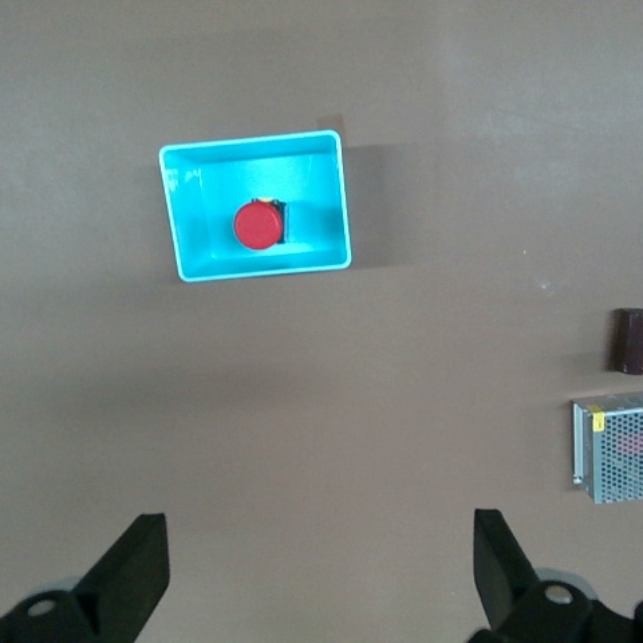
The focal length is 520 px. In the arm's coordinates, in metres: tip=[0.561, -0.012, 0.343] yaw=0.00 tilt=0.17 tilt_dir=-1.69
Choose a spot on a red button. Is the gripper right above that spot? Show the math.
Red button: pixel (259, 224)
Going straight down, the gripper lands at: (352, 301)
Gap right in the image ≈ -0.070 m
Gap up in the image ≈ 0.079 m
Image right, in the arm's axes = (cos(yaw), sin(yaw)) = (cos(0.00), sin(0.00)) = (1.000, 0.000)
Image up, in the arm's axes = (-sin(yaw), cos(yaw)) = (0.000, 1.000)
Move = gap right × image right + gap up × image up = -0.070 × (1.000, 0.000) + 0.079 × (0.000, 1.000) = (-0.070, 0.079) m
Target = tip + move = (0.561, -0.012) + (-0.070, 0.079) = (0.491, 0.067) m
Distance to move = √((-0.070)² + 0.079²) = 0.106 m
Lined up (within 0.02 m)? 0.106 ≥ 0.02, so no
